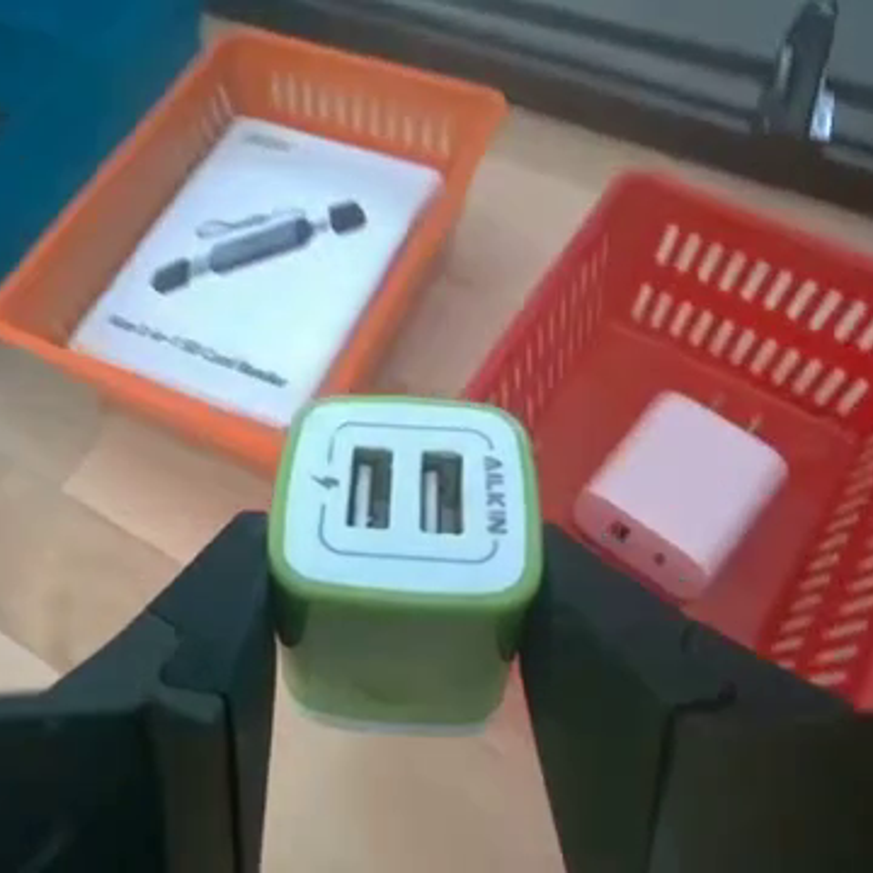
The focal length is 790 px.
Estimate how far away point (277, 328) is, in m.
0.258
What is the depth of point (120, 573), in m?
0.257
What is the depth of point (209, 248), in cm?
27.7
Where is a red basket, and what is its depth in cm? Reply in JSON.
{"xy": [864, 415], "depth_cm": 24.8}
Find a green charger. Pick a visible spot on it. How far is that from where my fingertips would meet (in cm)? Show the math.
Where the fingertips would meet: pixel (406, 564), depth: about 10.9 cm
Green charger: pixel (406, 558), depth: about 8.9 cm
Forward = object depth - fingertip depth = 8.9 - 10.9 = -2.0 cm
Right of the fingertips: about -0.2 cm
Down from the fingertips: about -0.4 cm
Distance = sqrt(forward^2 + right^2 + down^2) = sqrt((-2.0)^2 + (-0.2)^2 + (-0.4)^2) = 2.0 cm
